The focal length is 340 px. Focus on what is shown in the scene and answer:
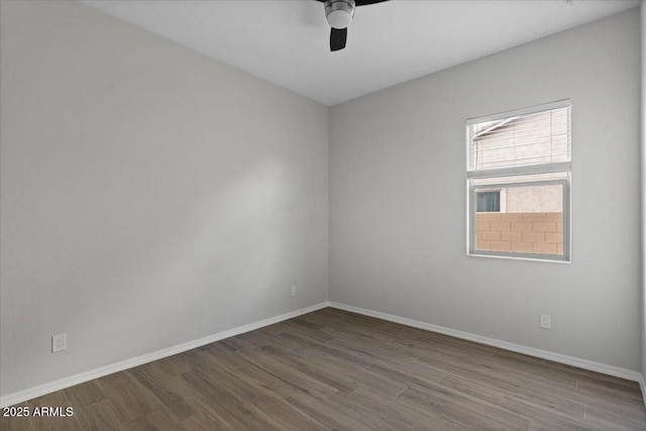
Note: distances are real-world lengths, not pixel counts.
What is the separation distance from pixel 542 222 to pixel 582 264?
17.7 inches

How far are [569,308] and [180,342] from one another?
3.39m

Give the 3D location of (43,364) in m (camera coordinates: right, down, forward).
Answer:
(-1.93, 1.03, 2.33)

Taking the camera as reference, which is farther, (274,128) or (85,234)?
(274,128)

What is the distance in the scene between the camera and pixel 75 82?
8.11ft

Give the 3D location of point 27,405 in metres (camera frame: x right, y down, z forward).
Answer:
(-1.91, 1.23, 2.18)

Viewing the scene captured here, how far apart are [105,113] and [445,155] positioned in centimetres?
312

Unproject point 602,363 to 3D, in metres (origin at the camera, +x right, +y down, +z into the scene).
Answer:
(2.21, 1.17, 2.66)

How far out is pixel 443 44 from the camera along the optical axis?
10.0ft

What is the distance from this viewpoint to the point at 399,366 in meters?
2.78

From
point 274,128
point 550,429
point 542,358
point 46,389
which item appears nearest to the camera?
point 550,429

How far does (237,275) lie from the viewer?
11.7 feet

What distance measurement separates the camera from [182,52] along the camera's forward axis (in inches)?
122

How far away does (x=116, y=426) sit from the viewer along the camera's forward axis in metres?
1.97

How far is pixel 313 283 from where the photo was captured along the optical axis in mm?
4461

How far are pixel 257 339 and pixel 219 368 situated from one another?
676mm

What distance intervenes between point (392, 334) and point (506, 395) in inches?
52.0

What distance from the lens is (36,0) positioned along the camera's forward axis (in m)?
2.31

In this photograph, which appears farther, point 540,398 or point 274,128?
point 274,128

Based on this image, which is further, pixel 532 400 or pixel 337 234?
pixel 337 234

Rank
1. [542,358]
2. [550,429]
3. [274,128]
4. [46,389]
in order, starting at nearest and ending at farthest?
1. [550,429]
2. [46,389]
3. [542,358]
4. [274,128]

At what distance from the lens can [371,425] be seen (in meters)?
2.00

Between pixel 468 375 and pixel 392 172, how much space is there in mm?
2261
